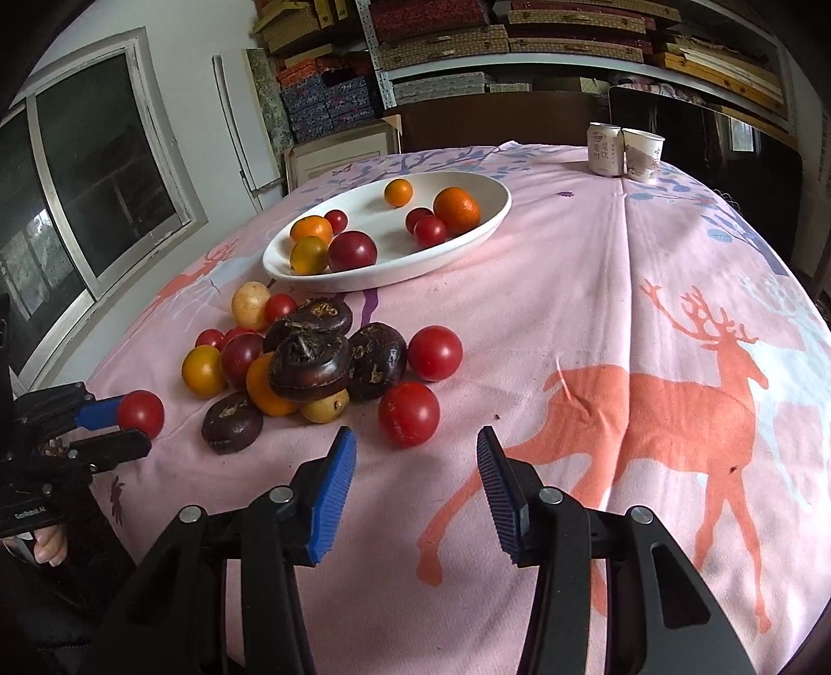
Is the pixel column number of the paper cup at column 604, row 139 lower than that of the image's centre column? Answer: no
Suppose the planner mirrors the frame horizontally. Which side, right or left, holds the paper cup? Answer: left
